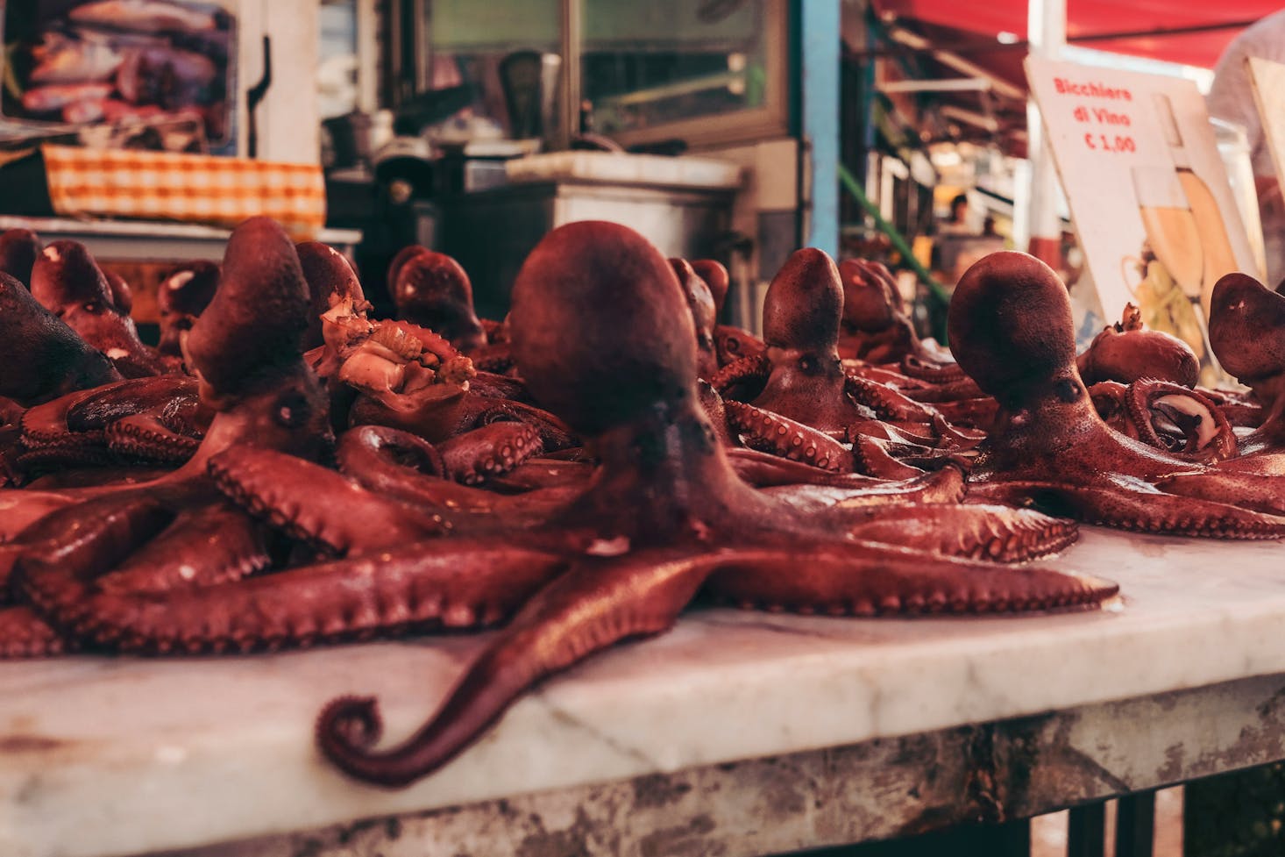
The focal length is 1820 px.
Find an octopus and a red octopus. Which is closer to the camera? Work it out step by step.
Octopus: at (658, 512), depth ≈ 83.1 cm
Red octopus: at (820, 383), depth ≈ 113.8 cm
Comparison: 83.1 < 113.8
Closer: octopus
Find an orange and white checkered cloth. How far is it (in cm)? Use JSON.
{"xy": [184, 188], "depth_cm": 270.6}
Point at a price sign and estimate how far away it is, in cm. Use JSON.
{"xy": [1143, 196], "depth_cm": 187.8}
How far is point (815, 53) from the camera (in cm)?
339.0
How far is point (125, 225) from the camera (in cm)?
263.2
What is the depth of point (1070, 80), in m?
1.888
